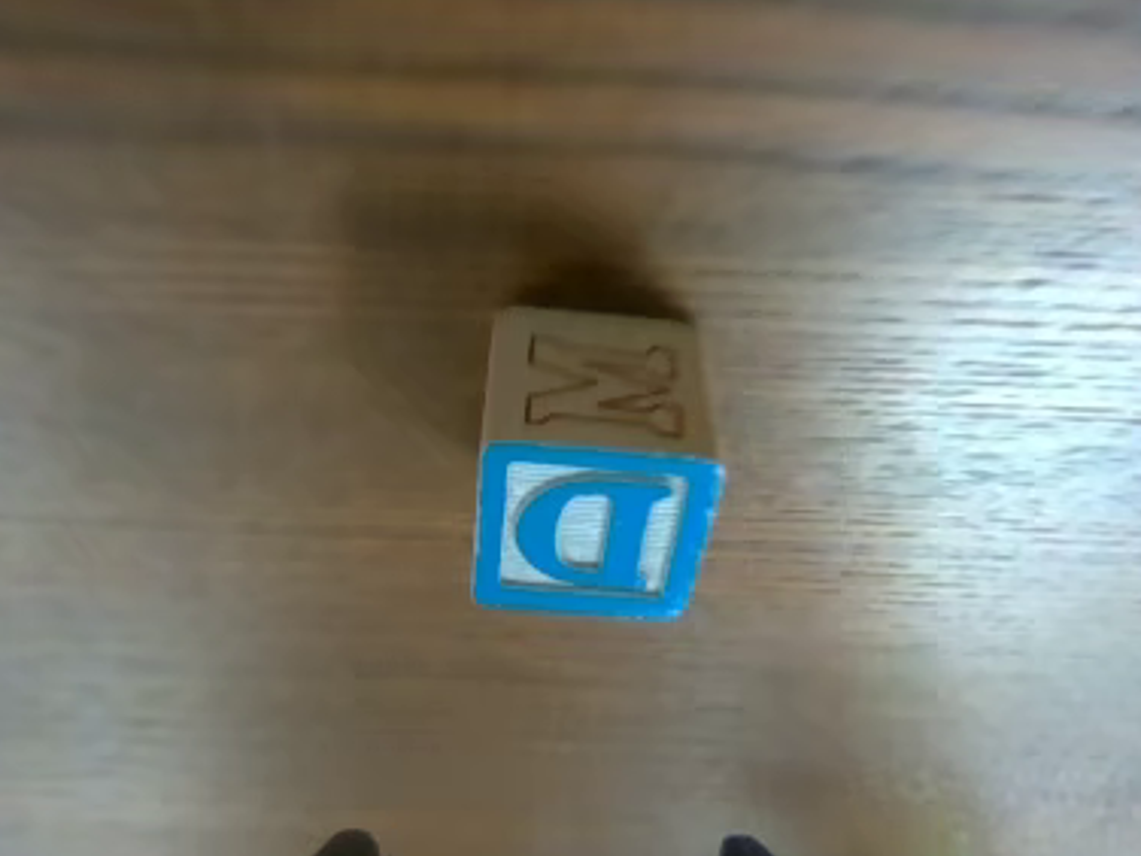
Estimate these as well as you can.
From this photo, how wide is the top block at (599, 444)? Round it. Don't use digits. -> one inch
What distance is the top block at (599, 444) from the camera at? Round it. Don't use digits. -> five inches
